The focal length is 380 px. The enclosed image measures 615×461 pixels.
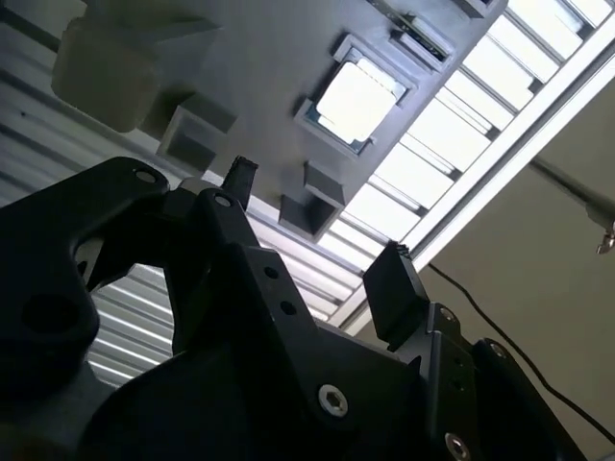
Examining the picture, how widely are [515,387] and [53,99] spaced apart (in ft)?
1.051

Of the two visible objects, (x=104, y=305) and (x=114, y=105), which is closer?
(x=114, y=105)

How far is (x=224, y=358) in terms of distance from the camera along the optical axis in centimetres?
7.2

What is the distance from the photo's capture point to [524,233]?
2.598ft

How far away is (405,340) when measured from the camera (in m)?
0.124

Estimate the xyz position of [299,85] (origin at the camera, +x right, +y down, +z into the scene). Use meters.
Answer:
(-0.005, -0.098, 0.259)

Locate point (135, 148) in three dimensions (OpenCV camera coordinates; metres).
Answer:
(-0.130, -0.062, 0.288)

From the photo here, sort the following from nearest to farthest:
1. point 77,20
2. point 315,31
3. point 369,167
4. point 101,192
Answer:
point 101,192
point 77,20
point 315,31
point 369,167

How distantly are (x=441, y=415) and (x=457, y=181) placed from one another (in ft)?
0.855

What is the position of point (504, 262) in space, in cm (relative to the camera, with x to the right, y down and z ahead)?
(44.8, 7.5, 85.3)

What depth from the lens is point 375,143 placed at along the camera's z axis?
277 millimetres

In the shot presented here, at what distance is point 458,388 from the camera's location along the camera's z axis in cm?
8.4

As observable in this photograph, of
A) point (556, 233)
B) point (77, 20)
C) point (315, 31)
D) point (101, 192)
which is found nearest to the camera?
point (101, 192)

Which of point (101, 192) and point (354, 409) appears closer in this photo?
point (354, 409)

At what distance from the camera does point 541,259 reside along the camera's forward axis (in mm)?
828

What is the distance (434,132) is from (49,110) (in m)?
0.282

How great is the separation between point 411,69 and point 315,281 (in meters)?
0.196

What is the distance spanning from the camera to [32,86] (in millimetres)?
264

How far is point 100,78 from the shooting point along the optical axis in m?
0.126

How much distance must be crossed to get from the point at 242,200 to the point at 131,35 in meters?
0.073

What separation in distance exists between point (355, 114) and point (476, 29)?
9.2 centimetres

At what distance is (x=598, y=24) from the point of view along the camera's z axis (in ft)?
0.807
